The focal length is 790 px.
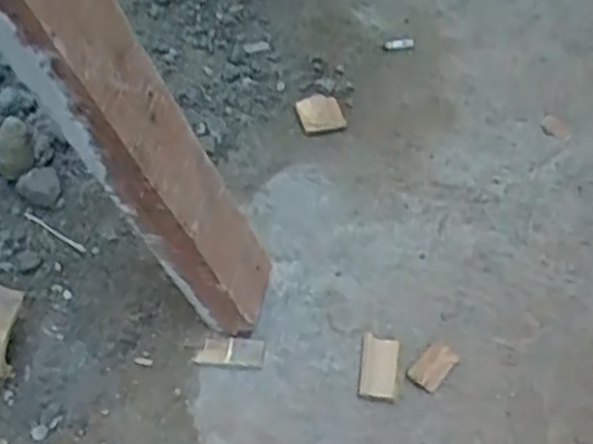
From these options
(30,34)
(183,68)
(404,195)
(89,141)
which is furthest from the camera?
(183,68)

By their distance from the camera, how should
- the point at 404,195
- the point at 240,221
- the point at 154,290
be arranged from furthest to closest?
the point at 404,195, the point at 154,290, the point at 240,221

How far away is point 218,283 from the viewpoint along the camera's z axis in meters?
0.527

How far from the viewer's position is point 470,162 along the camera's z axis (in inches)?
28.02

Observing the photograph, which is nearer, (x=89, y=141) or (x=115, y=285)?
(x=89, y=141)

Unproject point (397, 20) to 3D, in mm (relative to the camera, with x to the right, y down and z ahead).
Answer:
(109, -220, 853)

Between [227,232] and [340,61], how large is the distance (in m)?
0.332

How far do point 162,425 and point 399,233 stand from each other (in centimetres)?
24.7

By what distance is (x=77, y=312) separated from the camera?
0.609m

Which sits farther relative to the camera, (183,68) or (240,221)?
(183,68)

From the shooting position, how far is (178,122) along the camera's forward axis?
486 millimetres

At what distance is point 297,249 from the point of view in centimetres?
63.2

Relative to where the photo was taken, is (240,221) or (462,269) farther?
(462,269)

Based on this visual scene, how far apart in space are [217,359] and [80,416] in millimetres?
103

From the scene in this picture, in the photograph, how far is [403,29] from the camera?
837mm

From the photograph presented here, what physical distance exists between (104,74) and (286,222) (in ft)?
0.844

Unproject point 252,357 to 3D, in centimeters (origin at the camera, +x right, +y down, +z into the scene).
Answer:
(-3.1, 9.7, 56.7)

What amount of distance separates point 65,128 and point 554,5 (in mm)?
625

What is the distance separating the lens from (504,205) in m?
0.673

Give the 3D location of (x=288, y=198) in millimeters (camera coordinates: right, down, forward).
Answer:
(-7, -20, 671)

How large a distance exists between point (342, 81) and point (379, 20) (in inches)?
4.84

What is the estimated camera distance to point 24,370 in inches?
22.75

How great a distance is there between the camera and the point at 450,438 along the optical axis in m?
0.536
